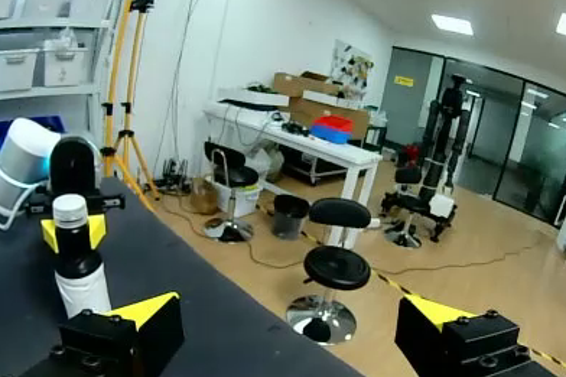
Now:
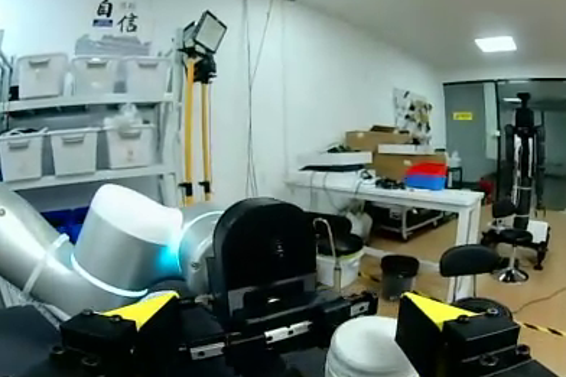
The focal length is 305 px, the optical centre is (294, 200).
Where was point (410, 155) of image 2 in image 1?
[332, 106]
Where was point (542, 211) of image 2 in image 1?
[450, 188]
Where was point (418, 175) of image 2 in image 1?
[323, 126]
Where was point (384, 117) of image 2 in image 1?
[320, 65]
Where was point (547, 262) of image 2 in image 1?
[445, 237]
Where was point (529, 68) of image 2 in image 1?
[482, 56]
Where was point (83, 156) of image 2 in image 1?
[22, 74]
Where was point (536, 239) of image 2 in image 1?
[435, 212]
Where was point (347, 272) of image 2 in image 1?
[242, 202]
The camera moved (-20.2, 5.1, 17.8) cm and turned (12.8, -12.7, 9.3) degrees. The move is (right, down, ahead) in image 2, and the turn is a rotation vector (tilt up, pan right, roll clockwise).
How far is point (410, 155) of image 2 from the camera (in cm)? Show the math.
Same point in image 1: (332, 106)
Lens distortion: too large to triangulate
Depth ≈ 283.5 cm
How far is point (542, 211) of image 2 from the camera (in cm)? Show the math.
Same point in image 1: (450, 188)
Lens distortion: too large to triangulate
Depth ≈ 214.2 cm
